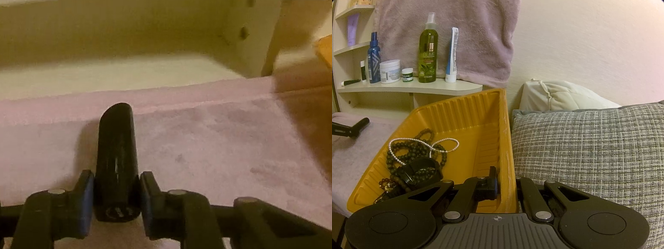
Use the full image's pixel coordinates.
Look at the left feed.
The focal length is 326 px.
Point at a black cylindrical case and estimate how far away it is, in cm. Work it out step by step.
Pixel: (116, 159)
Edges: (96, 162), (137, 162)
Apparent size = 137 - 96 = 41 px
Physical size ≈ 2.0 cm
Distance = focal length · physical size / apparent size = 326 · 2.0 / 41 = 15.9 cm
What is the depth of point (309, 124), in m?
0.21
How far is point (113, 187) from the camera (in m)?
0.14
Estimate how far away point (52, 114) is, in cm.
22.1
